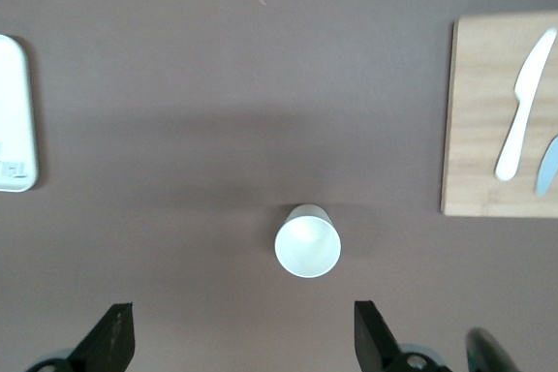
Can you tell how far the cup at pixel x=315, y=259 is from the camera (centimeters)? Answer: 45.0
The cup at pixel x=315, y=259: left or right of the hand? Answer: right
